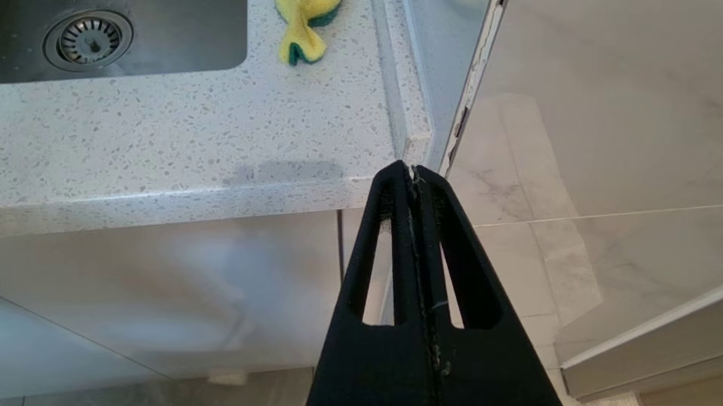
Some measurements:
From where the picture was taken, the yellow sponge @ x=308, y=3 is about 35.6 cm away.
From the viewpoint of this photo, the spot at pixel x=163, y=26 is 66.3 cm away.
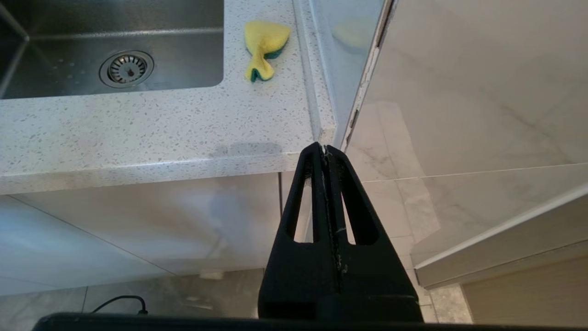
From where the picture was taken, the sponge @ x=264, y=46 is about 35.7 cm away.
From the viewpoint of this photo, the spot at pixel x=428, y=304 is 103.2 cm away.
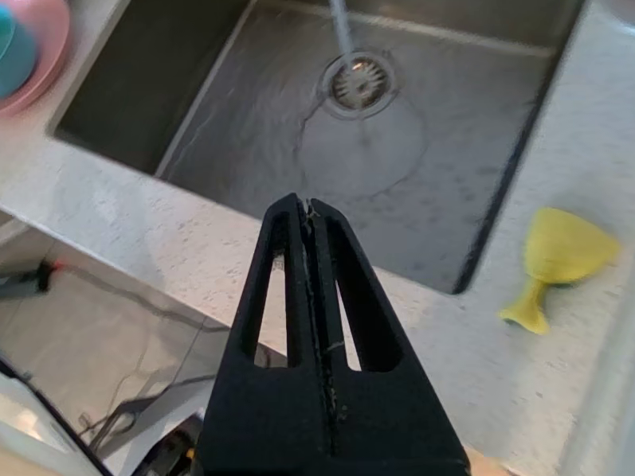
From where the picture was taken, the spot at pixel x=267, y=63 is about 81.9 cm away.
From the viewpoint of this photo, the spot at pixel x=375, y=243 is 68.5 cm away.
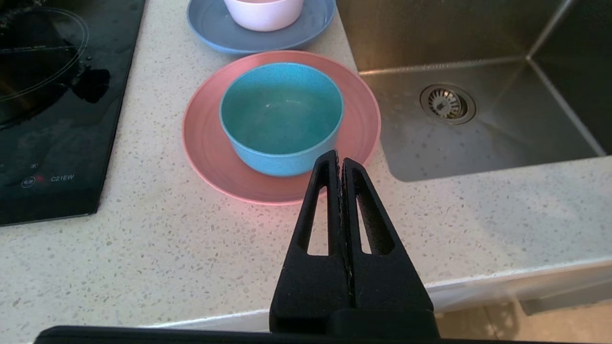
From where the picture was taken, the pink plate @ x=210, y=148 is about 31.1 cm away.
From the viewpoint of this photo, the spot at pixel x=275, y=227 is 28.8 cm away.
